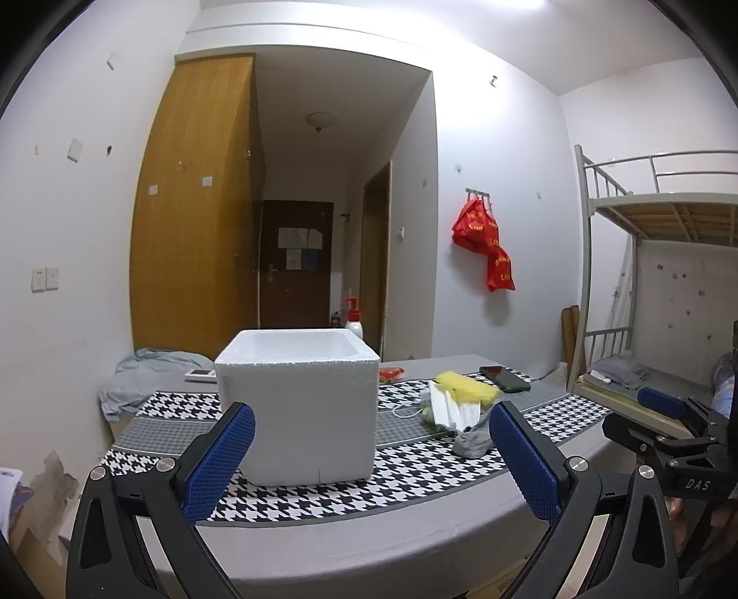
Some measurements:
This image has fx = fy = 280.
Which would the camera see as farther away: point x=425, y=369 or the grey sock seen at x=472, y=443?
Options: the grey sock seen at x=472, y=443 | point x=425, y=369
point x=425, y=369
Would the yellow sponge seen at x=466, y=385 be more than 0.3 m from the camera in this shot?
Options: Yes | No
Yes
